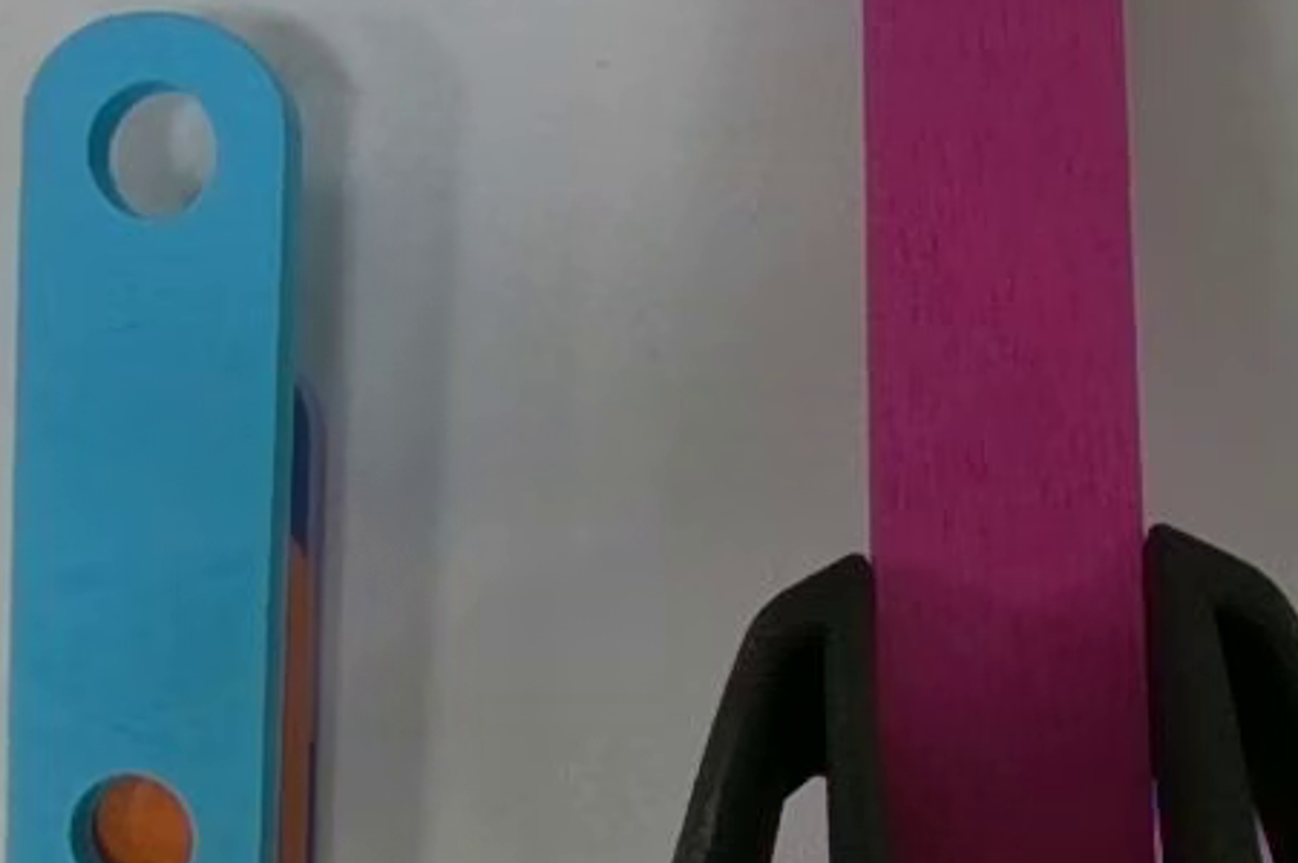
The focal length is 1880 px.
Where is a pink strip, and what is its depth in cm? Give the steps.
Position in the image: (991, 153)
Endpoints: (877, 579), (1142, 569)
Apparent span = sqrt((1142 - 877)^2 + (579 - 569)^2) = 265 px
Actual span: about 1.7 cm
Distance = focal length * actual span / apparent span = 1880 * 1.7 / 265 = 12.1 cm
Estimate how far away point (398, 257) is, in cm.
14.6
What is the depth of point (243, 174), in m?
0.134
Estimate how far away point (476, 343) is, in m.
0.146
